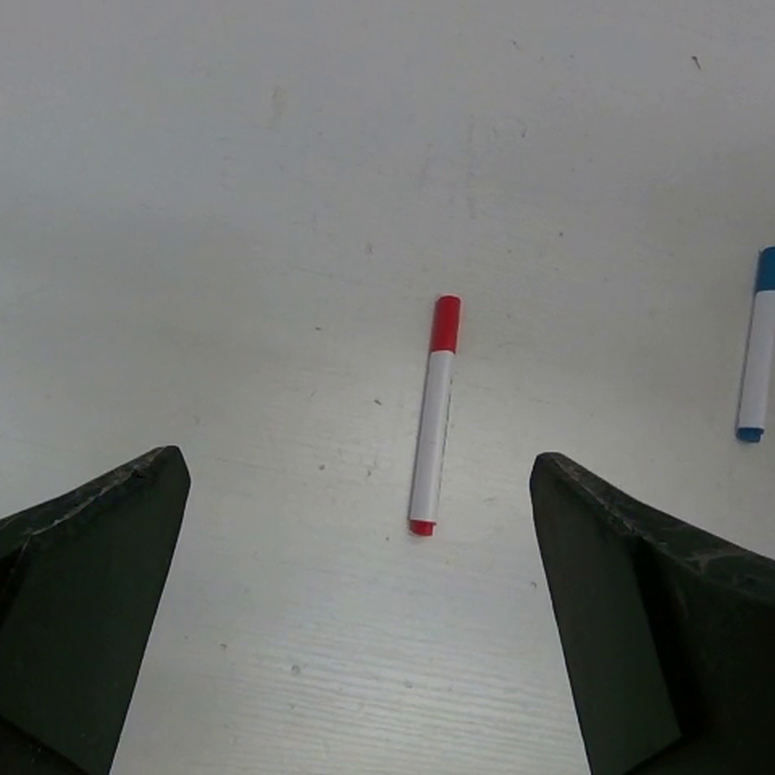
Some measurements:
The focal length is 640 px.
[request] Depth of the blue-capped marker at pixel (772, 257) from the viewer (meters)?
[reply] 0.382
[request] How far left/right must the TCP travel to sit in line with the red marker at pixel (449, 305) (meters)? Count right as positive.
[reply] +0.041
[request] How far must the jaws travel forward to reach the level of the red marker at pixel (449, 305) (meters)?
[reply] 0.164
[request] The blue-capped marker at pixel (772, 257) is to the right of the end effector, true?
[reply] yep
